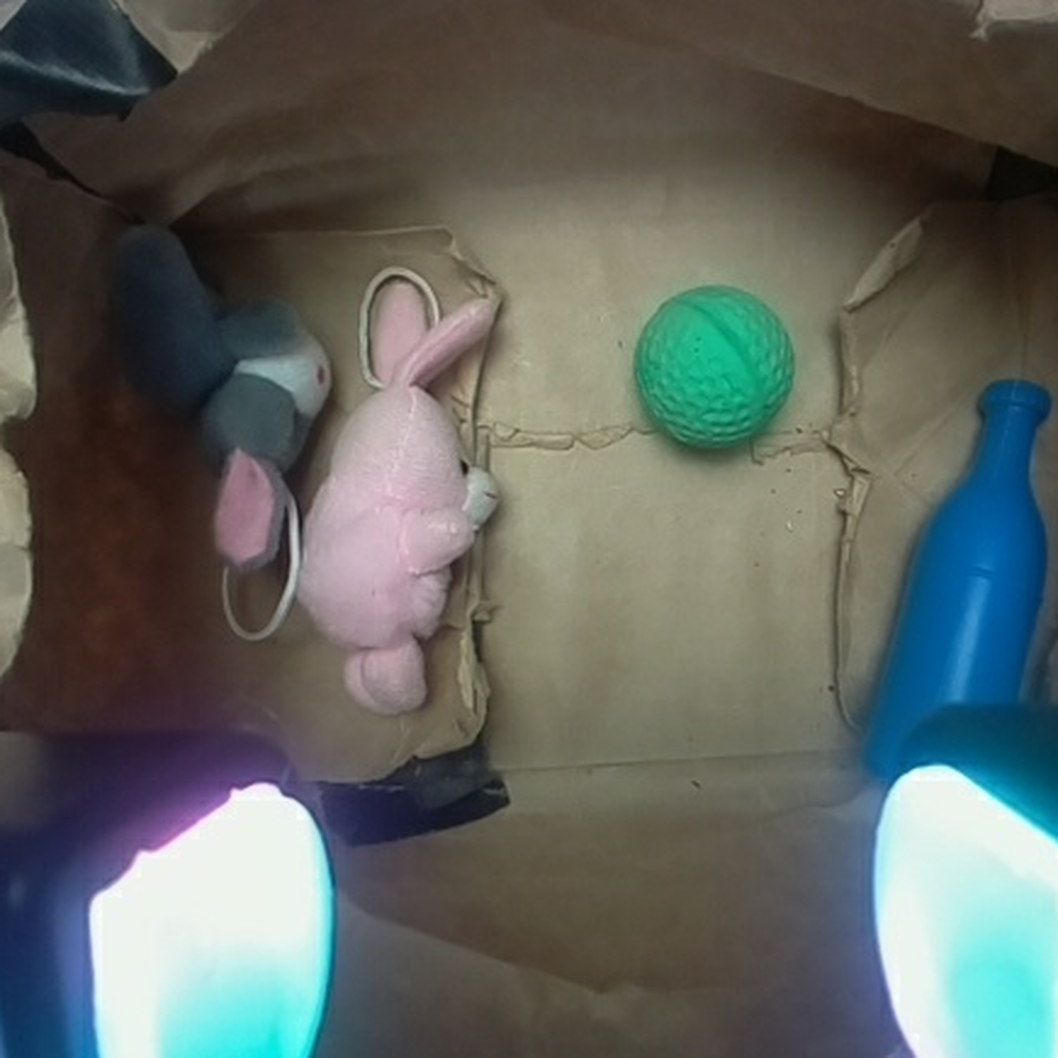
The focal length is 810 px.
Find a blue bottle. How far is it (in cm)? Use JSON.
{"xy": [978, 567], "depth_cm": 20.4}
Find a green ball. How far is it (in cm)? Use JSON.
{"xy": [713, 353], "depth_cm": 19.8}
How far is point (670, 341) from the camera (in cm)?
20.2
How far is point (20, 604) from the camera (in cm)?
11.3
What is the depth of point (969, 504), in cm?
21.1
